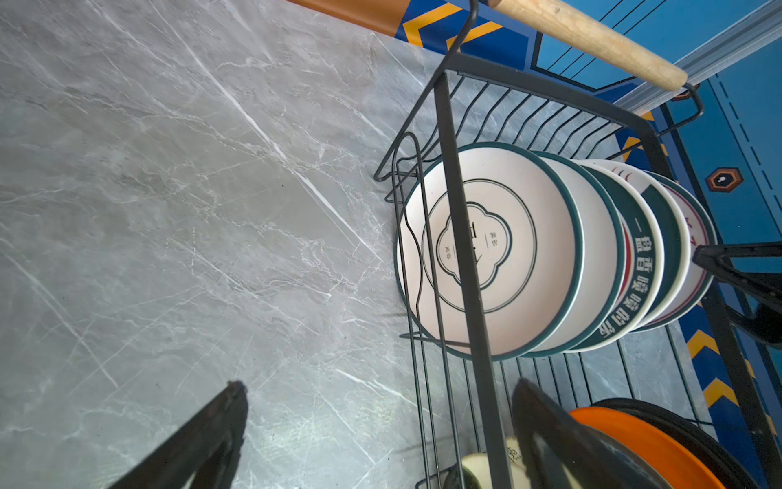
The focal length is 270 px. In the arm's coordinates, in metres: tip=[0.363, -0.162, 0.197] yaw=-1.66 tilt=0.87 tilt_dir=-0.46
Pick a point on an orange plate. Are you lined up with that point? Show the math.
Orange plate: at (685, 472)
Where the gripper would land if it went straight down: (299, 362)
Error right in the image ~ 0.274 m
Error up in the image ~ -0.073 m
Image right, in the arm's axes = (cos(yaw), sin(yaw)) = (cos(-1.66), sin(-1.66)) = (-0.089, -0.996)
Image up, in the arm's axes = (-sin(yaw), cos(yaw)) = (0.996, -0.089)
Move = error right * image right + error up * image up = 0.274 * (-0.089, -0.996) + (-0.073) * (0.996, -0.089) = (-0.097, -0.266) m
Goal = tip + move = (0.363, -0.162) + (-0.097, -0.266) = (0.266, -0.428) m
Length of the move = sqrt((-0.097)**2 + (-0.266)**2) = 0.283 m
Lined up (within 0.02 m)? 0.283 >= 0.02, so no
